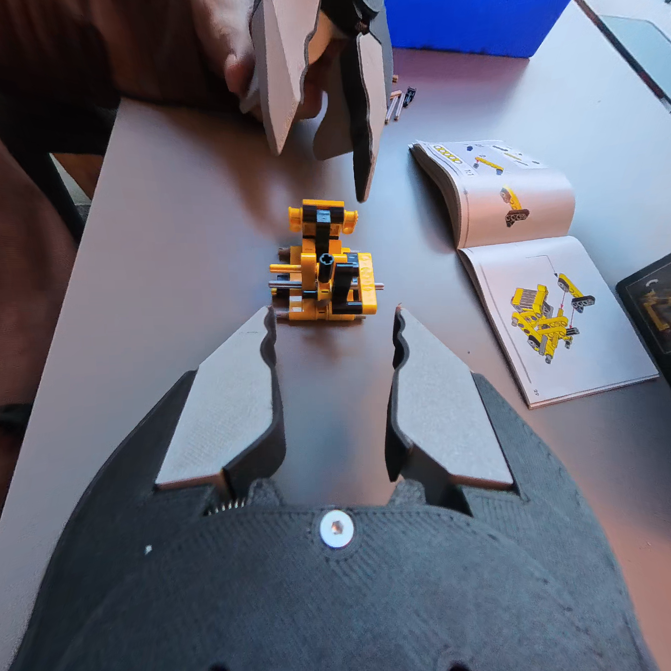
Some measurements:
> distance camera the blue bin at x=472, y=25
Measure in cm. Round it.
31 cm
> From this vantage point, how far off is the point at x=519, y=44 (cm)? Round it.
33 cm
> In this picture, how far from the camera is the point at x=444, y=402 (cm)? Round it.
8 cm
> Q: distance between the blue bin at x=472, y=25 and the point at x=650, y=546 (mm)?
474 mm
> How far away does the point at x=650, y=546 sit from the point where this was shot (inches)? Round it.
6 in
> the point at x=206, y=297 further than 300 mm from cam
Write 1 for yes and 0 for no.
0
